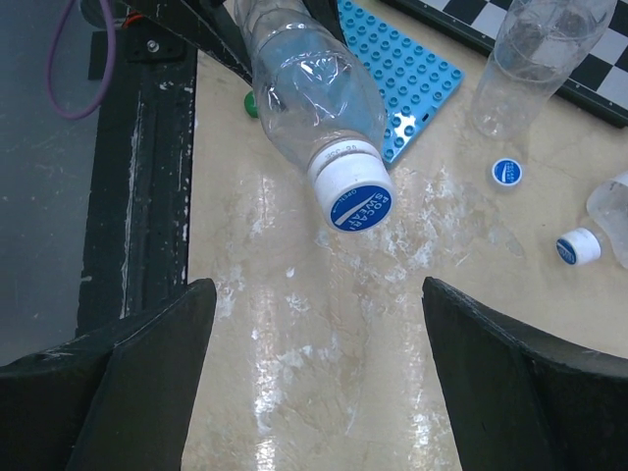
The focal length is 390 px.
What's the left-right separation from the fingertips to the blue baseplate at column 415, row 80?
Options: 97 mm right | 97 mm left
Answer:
97 mm right
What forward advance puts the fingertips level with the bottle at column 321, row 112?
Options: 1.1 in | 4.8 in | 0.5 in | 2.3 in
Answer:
2.3 in
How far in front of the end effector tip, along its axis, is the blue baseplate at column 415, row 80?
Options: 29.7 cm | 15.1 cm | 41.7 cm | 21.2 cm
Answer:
29.7 cm
